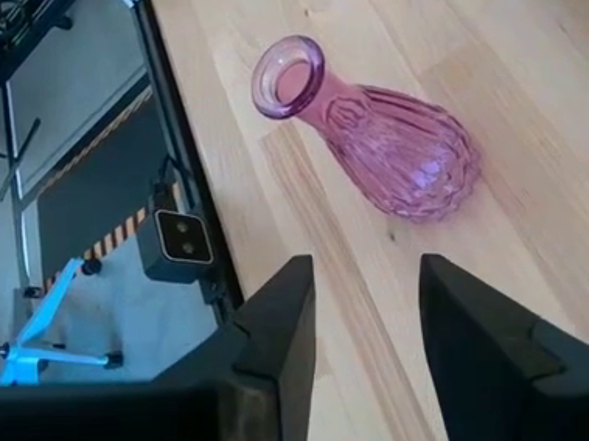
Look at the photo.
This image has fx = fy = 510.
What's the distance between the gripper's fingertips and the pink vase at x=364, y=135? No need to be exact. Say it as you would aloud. Thirteen centimetres
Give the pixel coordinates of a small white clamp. No small white clamp in this image
